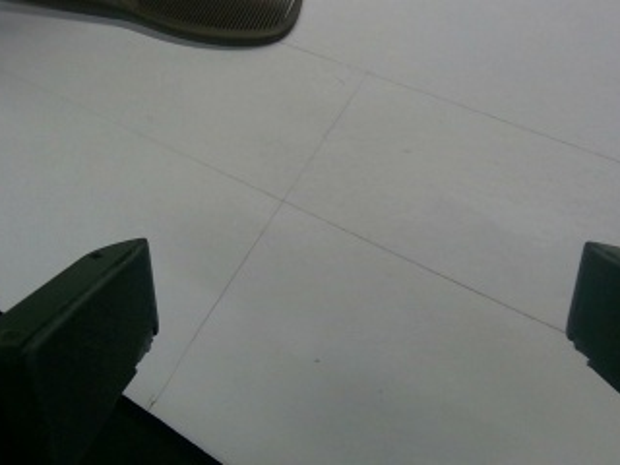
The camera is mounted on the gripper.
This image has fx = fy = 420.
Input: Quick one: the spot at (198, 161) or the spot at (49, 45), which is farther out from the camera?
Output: the spot at (49, 45)
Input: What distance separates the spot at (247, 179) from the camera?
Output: 216mm
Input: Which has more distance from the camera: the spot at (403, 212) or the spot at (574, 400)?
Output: the spot at (403, 212)
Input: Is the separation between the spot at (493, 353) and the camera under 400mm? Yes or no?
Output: yes
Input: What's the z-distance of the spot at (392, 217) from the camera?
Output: 200mm
